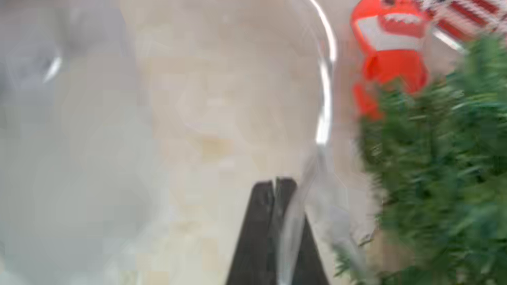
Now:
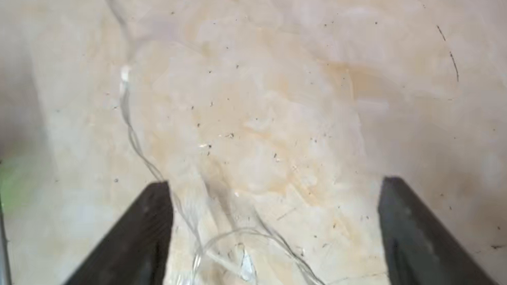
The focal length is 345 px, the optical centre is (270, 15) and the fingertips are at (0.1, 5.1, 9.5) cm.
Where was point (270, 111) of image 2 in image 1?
[155, 177]
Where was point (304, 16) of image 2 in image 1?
[181, 106]
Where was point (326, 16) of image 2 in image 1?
[196, 105]
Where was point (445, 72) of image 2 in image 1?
[269, 136]
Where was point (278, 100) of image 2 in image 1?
[162, 167]
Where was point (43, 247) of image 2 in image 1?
out of view
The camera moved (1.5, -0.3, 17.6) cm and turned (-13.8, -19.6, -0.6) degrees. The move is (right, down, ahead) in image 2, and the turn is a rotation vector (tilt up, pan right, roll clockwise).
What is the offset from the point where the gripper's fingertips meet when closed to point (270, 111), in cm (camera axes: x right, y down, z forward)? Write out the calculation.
Same point in image 1: (155, 177)
Lens distortion: small, but non-square pixels can throw off triangulation
Depth by eye ≈ 28.7 cm
Right of the camera ≈ 0.0 cm
Down from the camera ≈ 7.5 cm
From the fingertips = (right, down, depth) - fingertips = (0.0, 7.5, 28.7) - (0.1, 5.1, 9.5) = (-0.1, 2.4, 19.2) cm
Would the fingertips close on that exact spot? no
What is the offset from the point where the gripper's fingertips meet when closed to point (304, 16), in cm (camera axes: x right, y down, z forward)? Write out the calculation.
Same point in image 1: (181, 106)
Lens distortion: small
With the camera's turn undone = (181, 106) rotated by (13.8, 19.6, 0.6) degrees = (302, 19)
Parallax in y = 19 - 16 = 3 px, too small to triangulate
Depth by eye ≈ 32.6 cm
Right of the camera = (x - centre x) · depth / focal length = (304 - 270) · 32.6 / 345 = 3.2 cm
Down from the camera = (y - centre y) · depth / focal length = (16 - 15) · 32.6 / 345 = 0.1 cm
From the fingertips = (right, down, depth) - fingertips = (3.2, 0.1, 32.6) - (0.1, 5.1, 9.5) = (3.1, -5.0, 23.1) cm
Would the fingertips close on that exact spot? no
